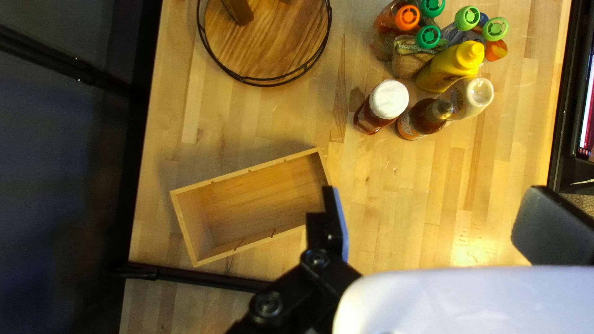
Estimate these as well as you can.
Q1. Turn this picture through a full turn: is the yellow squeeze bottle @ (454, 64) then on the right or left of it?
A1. right

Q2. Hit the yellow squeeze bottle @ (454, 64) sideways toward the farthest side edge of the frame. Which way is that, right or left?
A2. left

